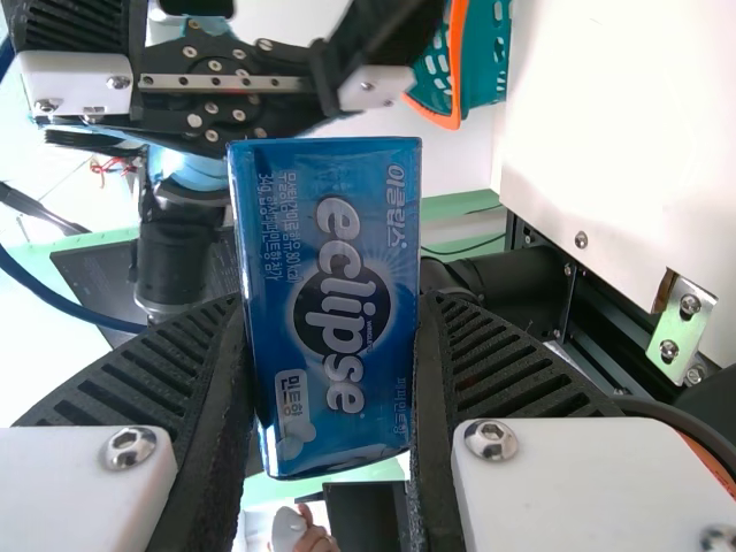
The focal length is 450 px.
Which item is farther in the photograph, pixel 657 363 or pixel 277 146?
pixel 657 363

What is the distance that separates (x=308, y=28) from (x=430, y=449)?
70.9 cm

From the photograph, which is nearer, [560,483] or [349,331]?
[560,483]

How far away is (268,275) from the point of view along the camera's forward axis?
0.301ft

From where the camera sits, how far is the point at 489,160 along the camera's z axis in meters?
0.767

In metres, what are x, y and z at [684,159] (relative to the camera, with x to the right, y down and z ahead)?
(0.188, -0.069, 0.266)

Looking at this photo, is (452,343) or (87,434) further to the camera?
(452,343)

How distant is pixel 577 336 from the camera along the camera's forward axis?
1.379ft

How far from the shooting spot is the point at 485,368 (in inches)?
3.39

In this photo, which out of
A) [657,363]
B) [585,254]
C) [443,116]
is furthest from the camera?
[443,116]

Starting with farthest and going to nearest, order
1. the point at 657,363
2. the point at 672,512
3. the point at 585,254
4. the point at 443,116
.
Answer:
the point at 443,116
the point at 585,254
the point at 657,363
the point at 672,512

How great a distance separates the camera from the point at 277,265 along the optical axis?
3.61 inches

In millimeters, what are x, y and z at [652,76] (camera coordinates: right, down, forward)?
(176, -124, 278)

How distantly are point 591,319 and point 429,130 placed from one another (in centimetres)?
44.7

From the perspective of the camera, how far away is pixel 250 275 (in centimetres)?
9.1

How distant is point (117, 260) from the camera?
0.705 meters

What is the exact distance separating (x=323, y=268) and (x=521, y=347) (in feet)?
0.142

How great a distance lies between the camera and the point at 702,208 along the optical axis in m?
0.261

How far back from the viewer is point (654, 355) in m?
0.327

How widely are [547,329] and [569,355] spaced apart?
3.3 centimetres

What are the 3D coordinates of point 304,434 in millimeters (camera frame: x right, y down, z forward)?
(-14, 35, 101)

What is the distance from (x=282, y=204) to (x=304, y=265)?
13mm
